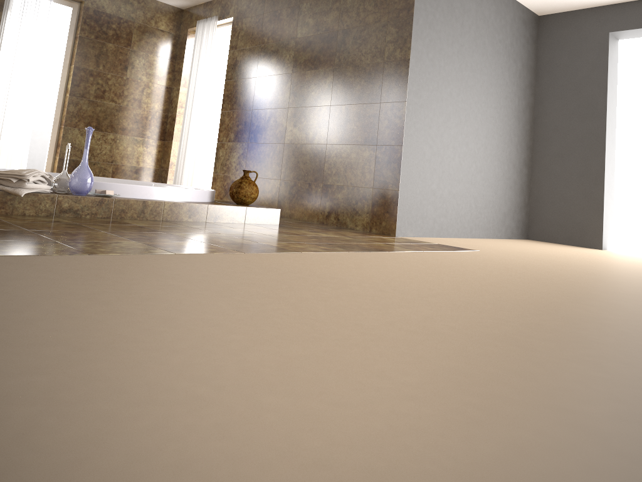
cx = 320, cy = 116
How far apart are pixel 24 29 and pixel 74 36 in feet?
1.96

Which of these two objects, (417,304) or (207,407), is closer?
(207,407)

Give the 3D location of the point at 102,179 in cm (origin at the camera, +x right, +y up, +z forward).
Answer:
(-203, -59, 502)

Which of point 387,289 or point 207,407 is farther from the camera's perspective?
point 387,289

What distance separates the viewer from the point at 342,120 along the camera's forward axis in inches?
190

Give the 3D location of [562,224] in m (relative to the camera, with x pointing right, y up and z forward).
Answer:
(2.50, -1.12, 5.59)

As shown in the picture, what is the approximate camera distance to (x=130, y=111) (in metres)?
6.72

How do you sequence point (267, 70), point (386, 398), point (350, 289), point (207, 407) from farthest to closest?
1. point (267, 70)
2. point (350, 289)
3. point (386, 398)
4. point (207, 407)

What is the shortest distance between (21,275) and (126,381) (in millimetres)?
822

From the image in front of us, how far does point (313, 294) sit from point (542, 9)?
17.3ft

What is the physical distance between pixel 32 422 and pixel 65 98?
6.24m

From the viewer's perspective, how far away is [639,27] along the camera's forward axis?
5387 millimetres

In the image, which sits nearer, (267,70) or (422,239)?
(422,239)

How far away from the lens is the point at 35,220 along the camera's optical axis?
275cm

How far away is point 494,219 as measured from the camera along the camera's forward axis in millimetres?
5329

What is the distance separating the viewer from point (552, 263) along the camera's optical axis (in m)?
3.31

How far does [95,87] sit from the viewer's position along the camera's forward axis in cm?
643

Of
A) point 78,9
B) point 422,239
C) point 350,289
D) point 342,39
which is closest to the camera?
point 350,289

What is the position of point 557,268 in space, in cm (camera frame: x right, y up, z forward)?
(134, -86, 307)

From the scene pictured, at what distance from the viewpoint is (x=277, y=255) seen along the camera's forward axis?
2363 mm

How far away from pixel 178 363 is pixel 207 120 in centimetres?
632

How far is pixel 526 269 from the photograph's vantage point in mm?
2840

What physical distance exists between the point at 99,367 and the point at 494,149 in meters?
4.98
